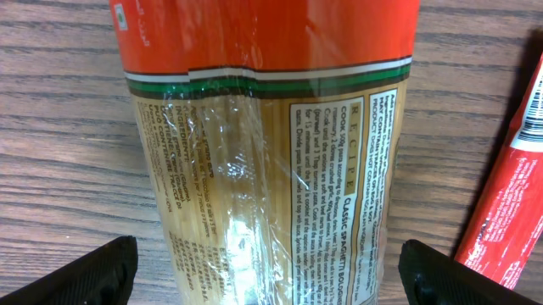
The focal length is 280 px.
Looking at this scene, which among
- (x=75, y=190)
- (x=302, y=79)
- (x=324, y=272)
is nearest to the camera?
(x=302, y=79)

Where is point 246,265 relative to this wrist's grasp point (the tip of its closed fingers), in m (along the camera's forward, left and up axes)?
(-0.010, 0.007, 0.000)

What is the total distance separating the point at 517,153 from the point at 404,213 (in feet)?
0.156

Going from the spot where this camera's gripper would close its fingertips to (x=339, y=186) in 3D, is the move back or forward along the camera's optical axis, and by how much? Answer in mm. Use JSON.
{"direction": "back", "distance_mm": 21}

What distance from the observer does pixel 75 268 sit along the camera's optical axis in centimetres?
6.9

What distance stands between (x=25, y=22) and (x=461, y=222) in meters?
0.186

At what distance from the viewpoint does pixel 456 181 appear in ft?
0.385

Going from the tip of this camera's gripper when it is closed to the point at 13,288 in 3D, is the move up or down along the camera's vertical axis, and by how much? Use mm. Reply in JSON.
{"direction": "down", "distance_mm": 30}

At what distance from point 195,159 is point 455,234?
12.7cm

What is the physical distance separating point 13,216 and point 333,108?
0.452 ft

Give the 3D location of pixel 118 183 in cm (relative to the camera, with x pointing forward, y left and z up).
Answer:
(11.1, 6.1, -1.3)

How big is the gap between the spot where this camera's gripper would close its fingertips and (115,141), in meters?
0.070

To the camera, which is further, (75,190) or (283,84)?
(75,190)

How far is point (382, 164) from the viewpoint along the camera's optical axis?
79 mm

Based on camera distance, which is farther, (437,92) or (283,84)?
(437,92)

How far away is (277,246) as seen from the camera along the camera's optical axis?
8.1 centimetres

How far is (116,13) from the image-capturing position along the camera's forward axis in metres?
0.065

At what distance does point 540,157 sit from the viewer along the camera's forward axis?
0.333 ft

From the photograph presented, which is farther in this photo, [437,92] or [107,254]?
[437,92]

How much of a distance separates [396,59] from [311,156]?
31 mm

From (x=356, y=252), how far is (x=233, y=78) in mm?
66

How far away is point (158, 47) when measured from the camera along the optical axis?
0.203 feet

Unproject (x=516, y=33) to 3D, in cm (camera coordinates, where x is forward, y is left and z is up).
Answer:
(9.5, -8.6, 4.1)

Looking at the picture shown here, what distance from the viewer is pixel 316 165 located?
2.73 inches

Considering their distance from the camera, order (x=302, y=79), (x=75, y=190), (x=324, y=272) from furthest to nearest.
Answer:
1. (x=75, y=190)
2. (x=324, y=272)
3. (x=302, y=79)

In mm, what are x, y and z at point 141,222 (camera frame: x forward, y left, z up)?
(119, 55, -31)

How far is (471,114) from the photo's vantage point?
4.16 inches
